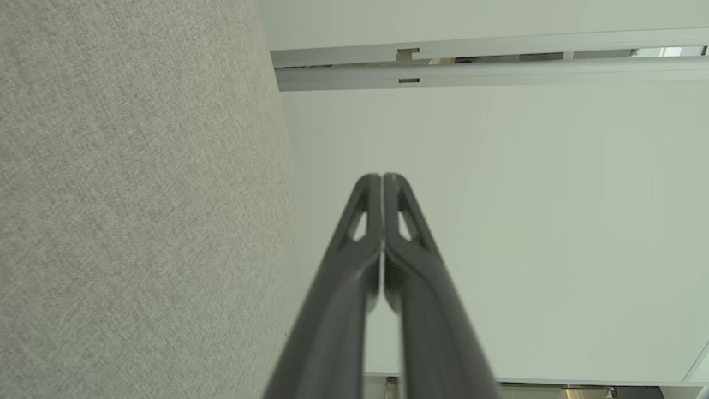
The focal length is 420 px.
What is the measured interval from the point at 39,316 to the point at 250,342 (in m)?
0.183

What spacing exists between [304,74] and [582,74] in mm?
452

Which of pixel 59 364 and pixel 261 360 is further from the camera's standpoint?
pixel 261 360

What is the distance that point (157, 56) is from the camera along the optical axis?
21.5 centimetres

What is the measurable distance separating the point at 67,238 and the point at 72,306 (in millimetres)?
27

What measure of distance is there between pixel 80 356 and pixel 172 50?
156mm

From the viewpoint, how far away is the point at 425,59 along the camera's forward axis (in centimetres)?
65.8

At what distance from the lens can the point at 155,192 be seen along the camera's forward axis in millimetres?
216

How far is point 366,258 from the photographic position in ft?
0.256

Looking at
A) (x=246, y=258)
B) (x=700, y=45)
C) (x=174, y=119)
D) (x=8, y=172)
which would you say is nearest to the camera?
(x=8, y=172)

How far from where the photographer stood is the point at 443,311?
0.222 ft

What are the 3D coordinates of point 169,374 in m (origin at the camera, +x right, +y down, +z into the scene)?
(-0.098, 0.093, 0.231)

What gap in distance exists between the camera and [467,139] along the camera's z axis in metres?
0.735

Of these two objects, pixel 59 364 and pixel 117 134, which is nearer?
pixel 59 364

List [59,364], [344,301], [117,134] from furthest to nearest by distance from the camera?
[117,134] → [59,364] → [344,301]

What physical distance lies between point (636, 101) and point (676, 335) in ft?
2.148

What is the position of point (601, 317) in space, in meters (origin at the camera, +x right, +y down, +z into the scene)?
(0.573, 0.273, 0.963)

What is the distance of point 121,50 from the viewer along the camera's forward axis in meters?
0.190

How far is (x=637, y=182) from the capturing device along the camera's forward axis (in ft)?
2.434

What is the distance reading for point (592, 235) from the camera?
825mm

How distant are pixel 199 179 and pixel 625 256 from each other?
89.3cm

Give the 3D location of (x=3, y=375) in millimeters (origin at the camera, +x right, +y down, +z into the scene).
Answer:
(-119, 60, 146)

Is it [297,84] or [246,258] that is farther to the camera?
[297,84]
